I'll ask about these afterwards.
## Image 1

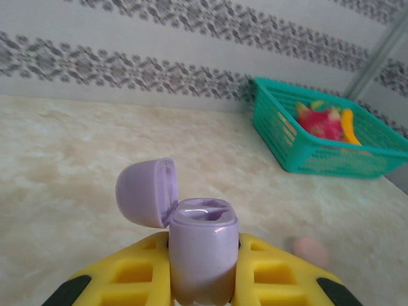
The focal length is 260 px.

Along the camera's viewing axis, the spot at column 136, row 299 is 6.0 centimetres out.
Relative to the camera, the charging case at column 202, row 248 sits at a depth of 7.1 centimetres.
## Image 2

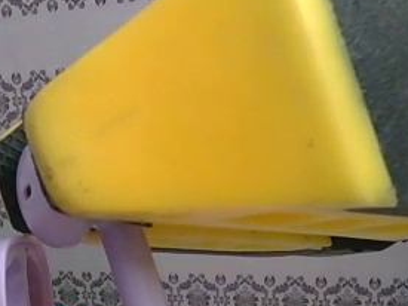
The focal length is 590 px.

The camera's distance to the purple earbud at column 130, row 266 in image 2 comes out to 7.8 centimetres.
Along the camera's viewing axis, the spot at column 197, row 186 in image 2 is 6.8 centimetres out.
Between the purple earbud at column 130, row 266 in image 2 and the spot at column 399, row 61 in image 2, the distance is 4.1 centimetres.
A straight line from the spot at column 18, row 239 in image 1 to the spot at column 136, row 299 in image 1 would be 26.8 centimetres long.
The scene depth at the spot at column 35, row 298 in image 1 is 22.3 centimetres.
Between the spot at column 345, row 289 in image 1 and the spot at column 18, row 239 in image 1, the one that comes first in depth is the spot at column 345, row 289 in image 1.
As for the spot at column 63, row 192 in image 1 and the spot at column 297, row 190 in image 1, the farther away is the spot at column 297, row 190 in image 1.
